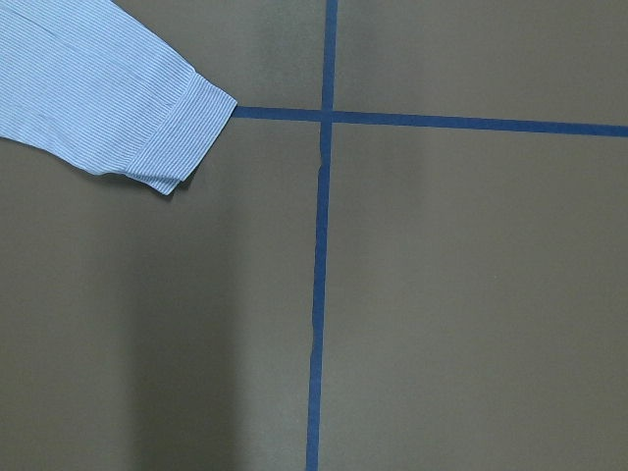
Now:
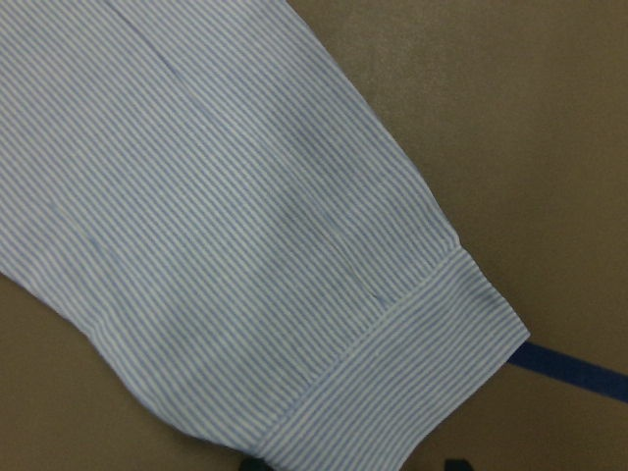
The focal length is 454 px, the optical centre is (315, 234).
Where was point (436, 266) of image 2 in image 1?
[187, 83]
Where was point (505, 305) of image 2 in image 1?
[222, 92]
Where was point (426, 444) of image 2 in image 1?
[204, 157]
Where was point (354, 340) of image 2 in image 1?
[160, 123]
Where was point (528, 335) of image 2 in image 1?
[236, 102]
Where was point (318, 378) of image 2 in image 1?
[147, 140]
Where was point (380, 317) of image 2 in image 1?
[169, 111]
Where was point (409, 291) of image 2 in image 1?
[179, 97]
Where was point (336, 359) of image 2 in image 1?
[154, 131]
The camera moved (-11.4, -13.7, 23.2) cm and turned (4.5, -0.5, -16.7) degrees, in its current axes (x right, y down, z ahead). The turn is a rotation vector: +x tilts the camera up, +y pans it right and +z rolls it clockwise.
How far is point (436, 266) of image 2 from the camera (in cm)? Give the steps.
Match in image 1: (187, 83)
Lens distortion: small
Corrected for the turn = (187, 83) rotated by (-4.5, 0.5, 16.7) degrees = (237, 93)
Shift in x = 237 - 436 = -199 px
Pixels from centre = 237 - 315 = -78 px
Depth = (focal length · move right - pixels from centre · move ahead) / shift = (454 · (-11.4) - (-78) · 23.2) / (-199) = (-5175.6 - (-1809.6)) / (-199) = -3366 / (-199) = 16.9 cm
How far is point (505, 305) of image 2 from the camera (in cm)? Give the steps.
Match in image 1: (222, 92)
Lens distortion: small
Corrected for the turn = (222, 92) rotated by (-4.5, 0.5, 16.7) degrees = (267, 111)
Shift in x = 267 - 505 = -238 px
Pixels from centre = 267 - 315 = -48 px
Depth = (focal length · move right - pixels from centre · move ahead) / shift = (454 · (-11.4) - (-48) · 23.2) / (-238) = (-5175.6 - (-1113.6)) / (-238) = -4062 / (-238) = 17.1 cm
